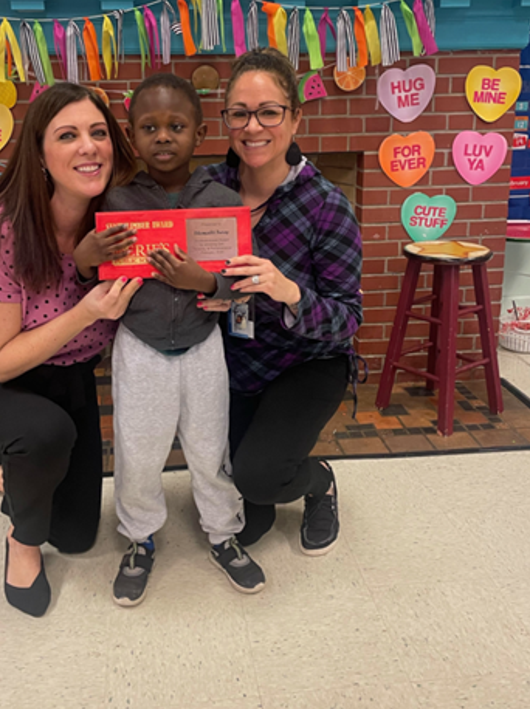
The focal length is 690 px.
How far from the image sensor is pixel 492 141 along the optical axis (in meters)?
2.93

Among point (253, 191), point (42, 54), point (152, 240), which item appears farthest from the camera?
point (42, 54)

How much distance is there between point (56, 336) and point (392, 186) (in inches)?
71.9

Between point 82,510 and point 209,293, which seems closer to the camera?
point 209,293

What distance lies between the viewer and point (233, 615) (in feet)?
5.80

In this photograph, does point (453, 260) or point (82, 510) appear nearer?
point (82, 510)

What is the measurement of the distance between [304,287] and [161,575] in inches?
34.4

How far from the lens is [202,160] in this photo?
3114 millimetres

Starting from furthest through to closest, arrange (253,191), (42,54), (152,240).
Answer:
(42,54) > (253,191) > (152,240)

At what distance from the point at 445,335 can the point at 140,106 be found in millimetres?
1550

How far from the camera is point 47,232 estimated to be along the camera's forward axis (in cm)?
157

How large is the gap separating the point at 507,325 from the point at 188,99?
2.47m

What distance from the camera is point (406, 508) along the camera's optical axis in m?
2.21

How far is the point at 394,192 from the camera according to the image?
116 inches

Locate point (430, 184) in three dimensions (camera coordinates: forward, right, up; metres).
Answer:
(2.95, 0.71, 0.74)

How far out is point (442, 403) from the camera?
2.65 metres

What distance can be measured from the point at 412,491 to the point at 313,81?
163cm

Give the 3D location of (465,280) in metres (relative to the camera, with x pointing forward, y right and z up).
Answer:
(3.11, 0.90, 0.34)

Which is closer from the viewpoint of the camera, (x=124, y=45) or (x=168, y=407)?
(x=168, y=407)

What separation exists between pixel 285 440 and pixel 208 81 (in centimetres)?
160

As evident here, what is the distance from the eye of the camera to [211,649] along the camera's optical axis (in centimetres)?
166

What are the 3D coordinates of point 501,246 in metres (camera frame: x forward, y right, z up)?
(3.13, 1.07, 0.49)

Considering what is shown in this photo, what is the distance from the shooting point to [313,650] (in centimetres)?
166
